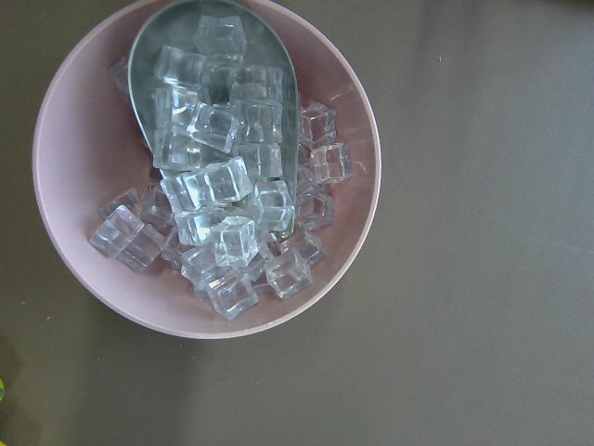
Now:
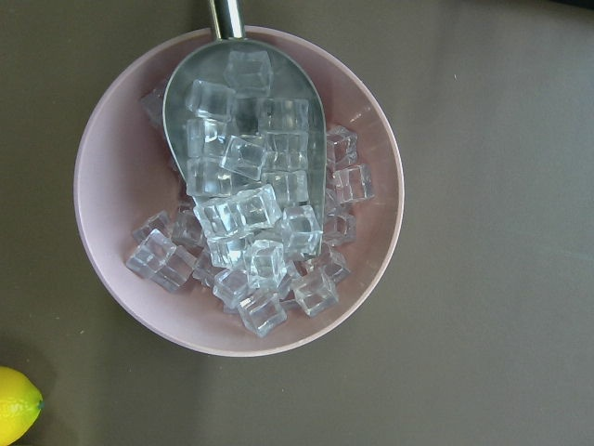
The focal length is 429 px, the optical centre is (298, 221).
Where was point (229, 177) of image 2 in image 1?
[199, 150]
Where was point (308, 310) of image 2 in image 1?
[281, 293]
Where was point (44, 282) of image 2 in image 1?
[9, 265]
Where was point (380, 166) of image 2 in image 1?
[358, 143]
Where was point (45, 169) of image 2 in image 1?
[13, 146]
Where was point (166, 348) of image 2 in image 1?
[136, 336]
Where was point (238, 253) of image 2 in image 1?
[206, 230]
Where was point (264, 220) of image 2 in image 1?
[233, 194]
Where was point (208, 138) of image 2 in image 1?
[177, 108]
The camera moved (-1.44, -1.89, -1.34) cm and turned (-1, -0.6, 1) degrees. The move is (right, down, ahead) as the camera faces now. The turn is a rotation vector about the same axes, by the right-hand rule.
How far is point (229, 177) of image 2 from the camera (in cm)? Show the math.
In image 1: (199, 150)
Lens distortion: small
With the camera's turn undone = (199, 150) rotated by (1, 0.6, -1) degrees = (202, 144)
Parallax in y = 144 - 177 = -33 px
Pixels from centre = 144 - 221 = -77 px
Depth = (focal length × move down - pixels from centre × move ahead) / parallax = (429 × (-1.89) - (-77) × (-1.34)) / (-33) = (-810.81 - 103.18) / (-33) = -913.99 / (-33) = 27.7 cm
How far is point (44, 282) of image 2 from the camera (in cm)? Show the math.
In image 1: (9, 265)
Lens distortion: small
With the camera's turn undone = (9, 265) rotated by (1, 0.6, -1) degrees = (17, 262)
Parallax in x = 17 - 44 = -27 px
Pixels from centre = 17 - 298 = -281 px
Depth = (focal length × move right - pixels from centre × move ahead) / parallax = (429 × (-1.44) - (-281) × (-1.34)) / (-27) = (-617.76 - 376.54) / (-27) = -994.3 / (-27) = 36.8 cm
